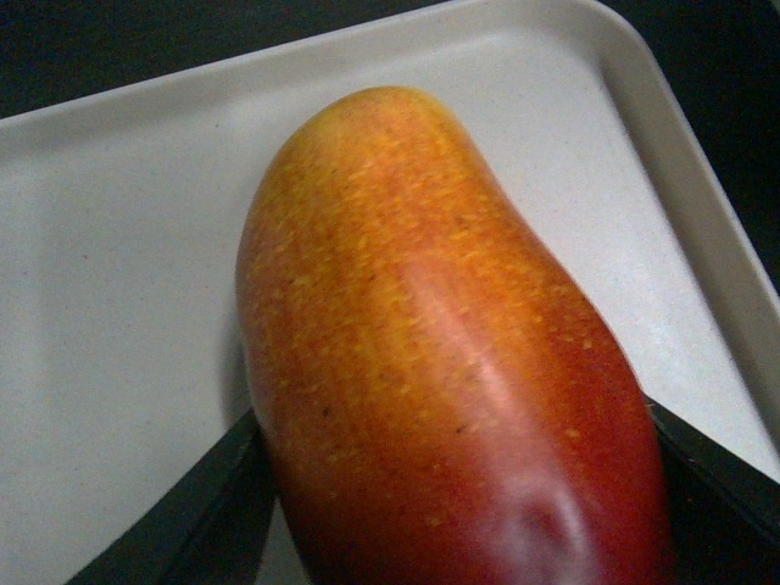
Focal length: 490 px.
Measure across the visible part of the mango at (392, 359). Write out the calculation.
Actual size ≈ 5.6 cm
Edges: (250, 385), (602, 321)
Apparent size = sqrt((602 - 250)^2 + (385 - 321)^2) = 358 px
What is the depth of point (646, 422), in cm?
7.5
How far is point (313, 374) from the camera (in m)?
0.066
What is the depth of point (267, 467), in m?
0.086
